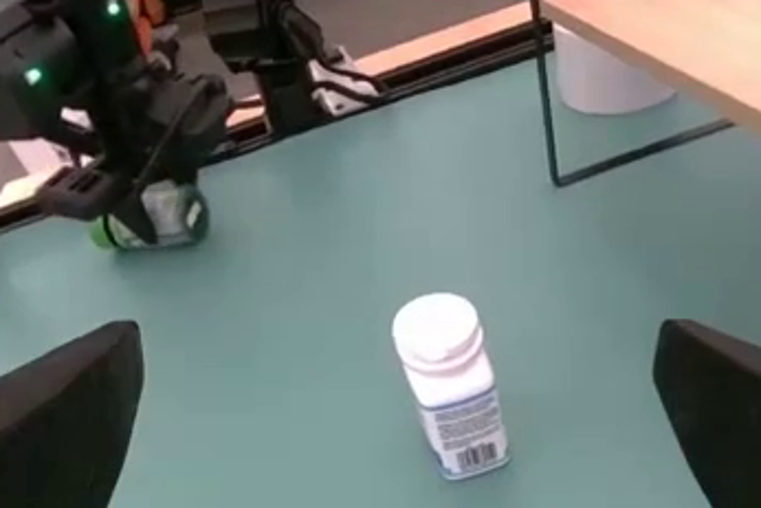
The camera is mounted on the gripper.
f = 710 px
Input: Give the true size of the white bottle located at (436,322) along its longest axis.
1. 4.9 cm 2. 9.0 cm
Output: 2.
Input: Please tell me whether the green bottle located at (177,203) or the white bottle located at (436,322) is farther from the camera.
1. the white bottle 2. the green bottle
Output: 2.
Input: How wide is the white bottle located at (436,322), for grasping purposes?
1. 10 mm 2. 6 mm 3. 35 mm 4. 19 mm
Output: 3.
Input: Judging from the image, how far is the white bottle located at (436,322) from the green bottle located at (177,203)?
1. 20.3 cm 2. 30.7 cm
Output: 2.
